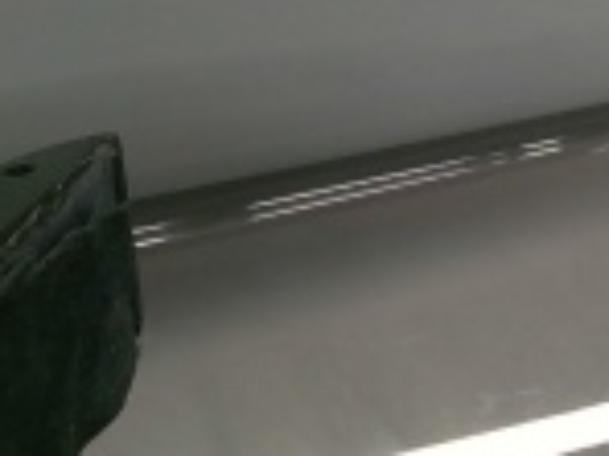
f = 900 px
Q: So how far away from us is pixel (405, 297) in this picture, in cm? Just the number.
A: 16.5
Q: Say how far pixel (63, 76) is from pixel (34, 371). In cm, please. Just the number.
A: 6.9
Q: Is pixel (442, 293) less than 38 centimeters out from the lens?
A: Yes.
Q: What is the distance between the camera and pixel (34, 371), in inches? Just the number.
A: 3.0
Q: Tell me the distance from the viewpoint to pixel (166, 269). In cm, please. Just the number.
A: 16.3
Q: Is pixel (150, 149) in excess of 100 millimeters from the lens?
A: Yes.
